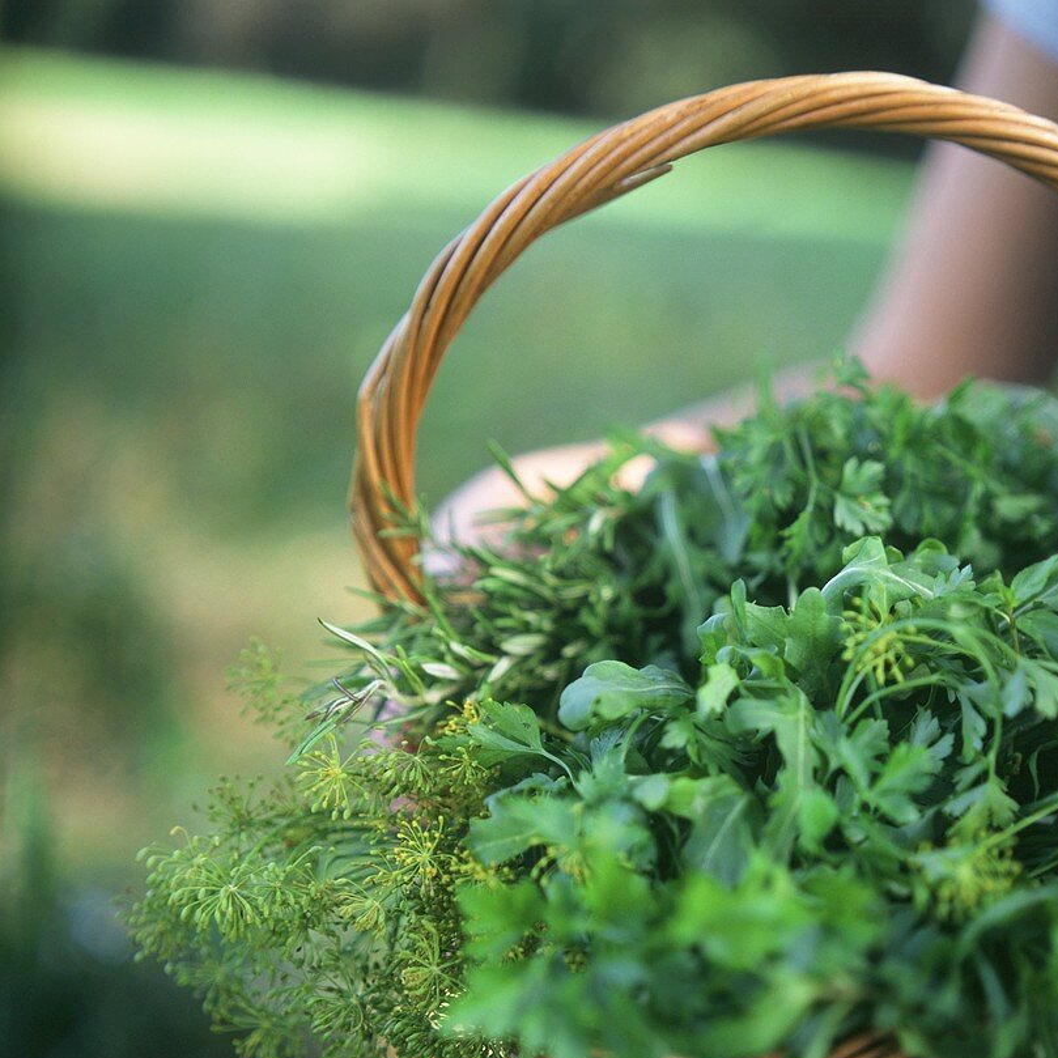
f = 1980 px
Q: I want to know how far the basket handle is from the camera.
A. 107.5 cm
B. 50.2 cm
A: B
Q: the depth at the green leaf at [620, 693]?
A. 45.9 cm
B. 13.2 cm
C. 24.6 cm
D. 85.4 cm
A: A
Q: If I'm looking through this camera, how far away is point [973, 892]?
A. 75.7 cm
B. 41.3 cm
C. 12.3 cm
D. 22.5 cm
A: B
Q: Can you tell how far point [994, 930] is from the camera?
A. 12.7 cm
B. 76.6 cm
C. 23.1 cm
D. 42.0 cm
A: D
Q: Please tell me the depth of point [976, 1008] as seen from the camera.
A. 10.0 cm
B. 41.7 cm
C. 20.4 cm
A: B
